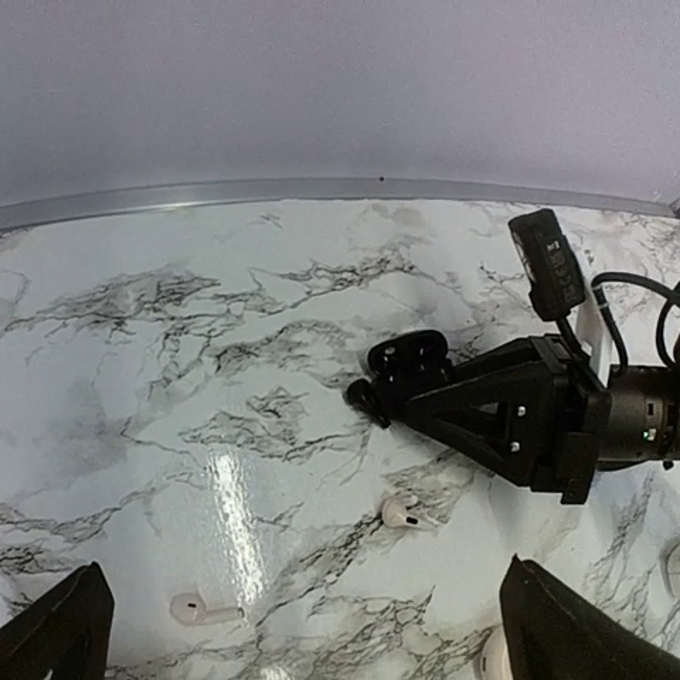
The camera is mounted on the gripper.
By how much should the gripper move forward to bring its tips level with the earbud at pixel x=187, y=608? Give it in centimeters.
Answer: Roughly 7.4 centimeters.
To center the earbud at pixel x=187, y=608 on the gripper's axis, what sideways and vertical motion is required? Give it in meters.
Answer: The gripper should go 0.058 meters left and 0.116 meters down.
